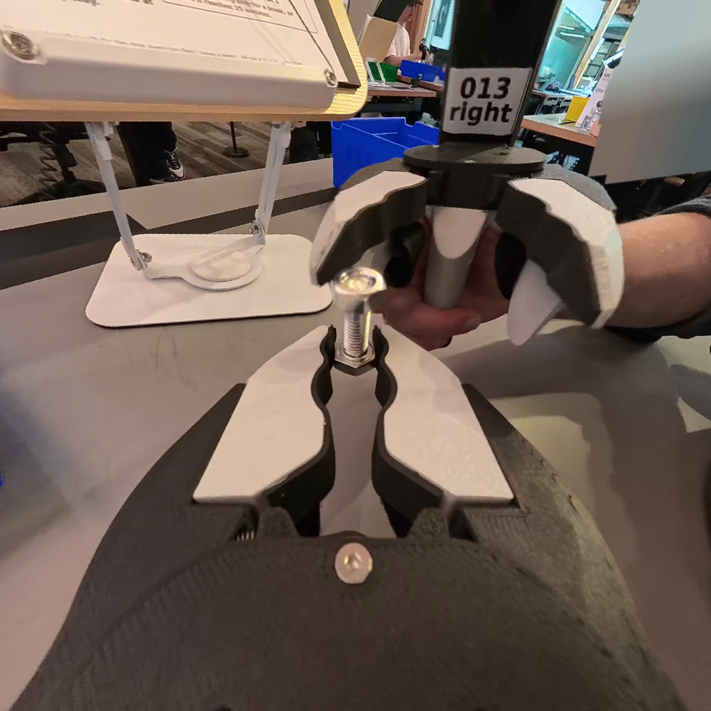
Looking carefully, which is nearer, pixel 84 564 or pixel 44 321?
pixel 84 564

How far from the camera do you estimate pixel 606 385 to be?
0.981ft

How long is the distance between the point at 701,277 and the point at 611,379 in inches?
4.30

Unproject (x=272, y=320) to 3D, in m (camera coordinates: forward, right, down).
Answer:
(0.297, -0.083, -0.035)

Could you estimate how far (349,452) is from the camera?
0.213 m

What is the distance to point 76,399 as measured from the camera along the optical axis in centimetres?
21.2

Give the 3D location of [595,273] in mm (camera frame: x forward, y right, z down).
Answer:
(79, 64, -22)

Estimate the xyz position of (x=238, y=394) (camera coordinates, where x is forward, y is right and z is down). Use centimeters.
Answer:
(8.9, -3.5, 1.2)

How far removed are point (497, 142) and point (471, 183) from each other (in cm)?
5.0

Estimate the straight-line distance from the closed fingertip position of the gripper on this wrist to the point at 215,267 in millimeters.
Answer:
251

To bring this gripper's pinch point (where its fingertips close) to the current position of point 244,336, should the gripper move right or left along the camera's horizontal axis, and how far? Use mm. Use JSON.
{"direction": "left", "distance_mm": 103}

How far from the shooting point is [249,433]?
0.076 m

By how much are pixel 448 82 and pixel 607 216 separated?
11.8 centimetres

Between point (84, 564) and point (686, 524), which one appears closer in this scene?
point (84, 564)

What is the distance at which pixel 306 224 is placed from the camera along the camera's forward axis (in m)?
0.452

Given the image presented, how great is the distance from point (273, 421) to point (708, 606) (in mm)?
285

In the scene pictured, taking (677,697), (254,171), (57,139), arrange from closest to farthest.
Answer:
(677,697), (254,171), (57,139)

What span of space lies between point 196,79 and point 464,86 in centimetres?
16.1

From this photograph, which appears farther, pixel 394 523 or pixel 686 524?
pixel 686 524

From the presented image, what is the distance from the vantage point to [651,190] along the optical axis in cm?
140.3

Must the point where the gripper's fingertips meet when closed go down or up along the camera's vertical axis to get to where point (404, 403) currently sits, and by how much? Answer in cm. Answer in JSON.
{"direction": "down", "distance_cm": 2.5}

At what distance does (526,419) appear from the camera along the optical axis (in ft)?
0.839

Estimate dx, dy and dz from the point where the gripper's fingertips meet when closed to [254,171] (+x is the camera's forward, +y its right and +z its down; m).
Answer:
(0.430, -0.194, -0.342)

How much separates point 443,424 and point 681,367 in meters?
0.430

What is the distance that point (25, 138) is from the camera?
132.6 centimetres

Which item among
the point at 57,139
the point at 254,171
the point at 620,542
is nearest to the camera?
the point at 620,542

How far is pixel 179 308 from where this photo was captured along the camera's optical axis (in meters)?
0.285
